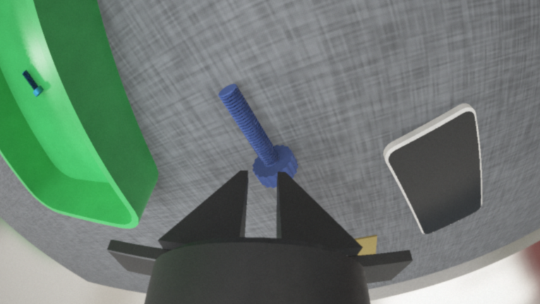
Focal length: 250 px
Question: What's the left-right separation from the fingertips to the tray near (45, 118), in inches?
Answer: Left: 8 in

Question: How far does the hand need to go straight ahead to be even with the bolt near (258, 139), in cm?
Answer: 2 cm

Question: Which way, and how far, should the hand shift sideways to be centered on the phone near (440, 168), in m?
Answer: Right: 0.14 m

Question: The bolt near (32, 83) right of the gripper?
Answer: Nope

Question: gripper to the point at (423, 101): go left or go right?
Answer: Right

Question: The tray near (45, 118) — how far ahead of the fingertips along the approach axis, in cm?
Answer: 5 cm

